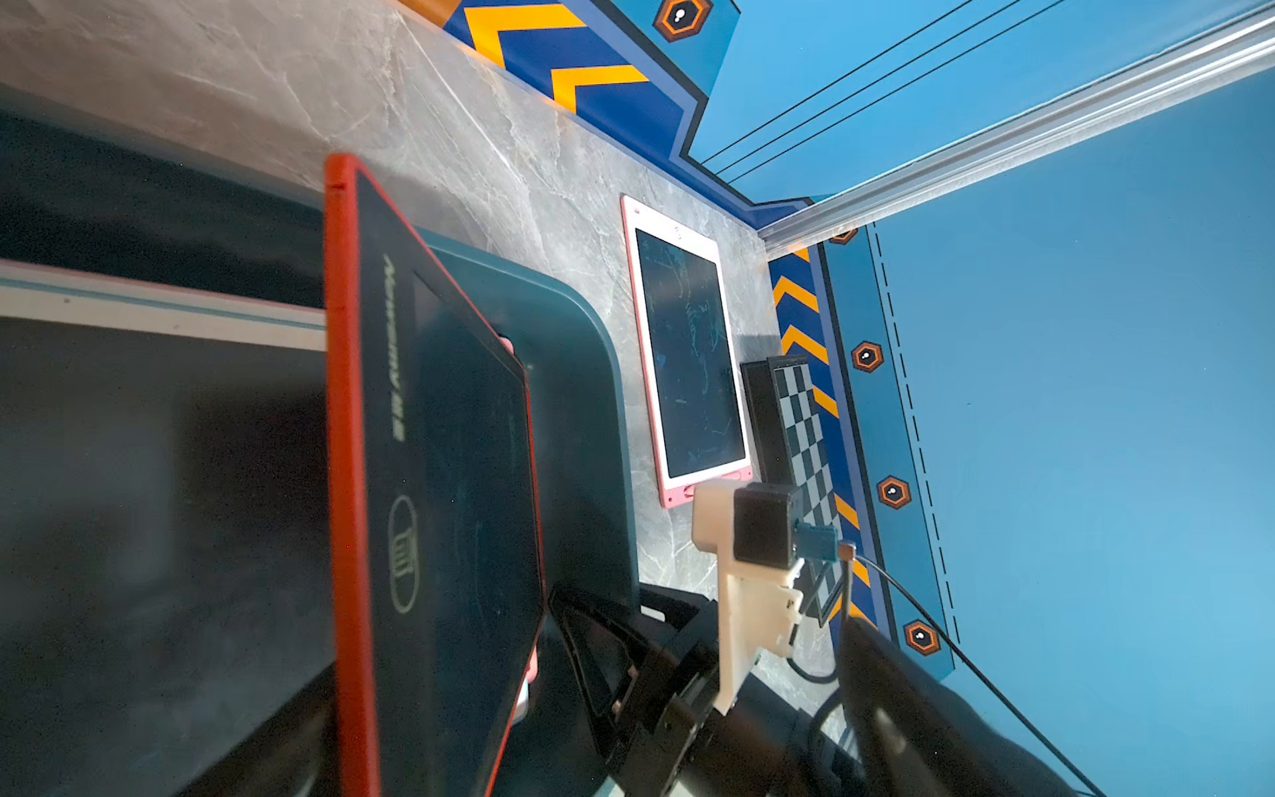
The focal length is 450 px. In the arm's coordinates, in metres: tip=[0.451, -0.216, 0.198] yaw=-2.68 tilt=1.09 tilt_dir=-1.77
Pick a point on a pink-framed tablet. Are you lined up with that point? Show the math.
Pink-framed tablet: at (690, 359)
Where the gripper would land, going straight down: (481, 619)
Error right in the picture ≈ 0.307 m
Error up in the picture ≈ 0.196 m
Picture right, in the arm's axes = (cos(yaw), sin(yaw)) = (cos(-2.68), sin(-2.68)) = (-0.895, -0.445)
Picture up, in the arm's axes = (-sin(yaw), cos(yaw)) = (0.445, -0.895)
Move = error right × picture right + error up × picture up = 0.307 × (-0.895, -0.445) + 0.196 × (0.445, -0.895) = (-0.188, -0.312) m
Target = tip + move = (0.451, -0.216) + (-0.188, -0.312) = (0.263, -0.528) m
Length of the move = √((-0.188)² + (-0.312)²) = 0.364 m
Lined up (within 0.02 m)? 0.364 ≥ 0.02, so no
